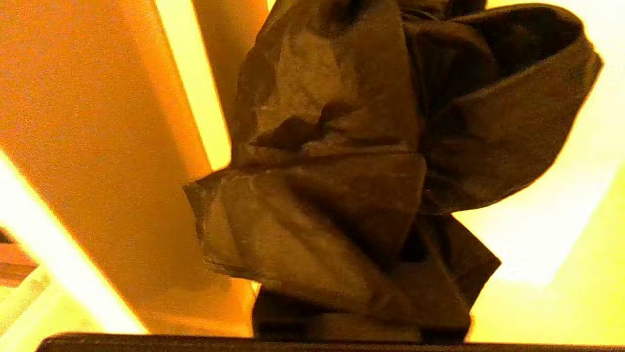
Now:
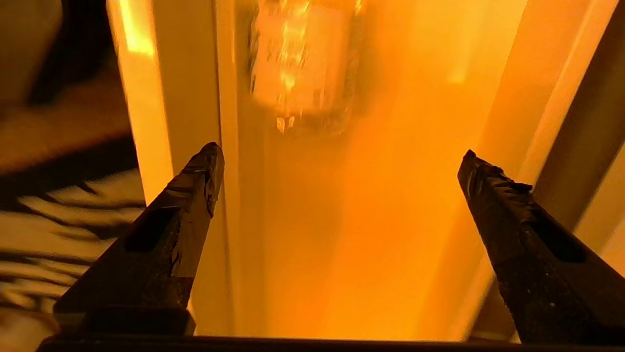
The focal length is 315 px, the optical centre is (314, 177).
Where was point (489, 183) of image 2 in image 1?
on the gripper
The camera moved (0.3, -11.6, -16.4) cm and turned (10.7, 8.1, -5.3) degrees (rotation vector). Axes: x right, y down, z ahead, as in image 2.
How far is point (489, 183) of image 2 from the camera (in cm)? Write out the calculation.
Same point in image 1: it moves with the camera, so can't triangulate
Depth by eye ~ 10.4 cm
